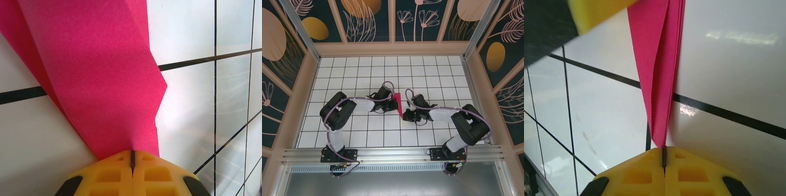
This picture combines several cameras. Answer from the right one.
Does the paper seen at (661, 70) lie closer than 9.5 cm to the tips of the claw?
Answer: yes
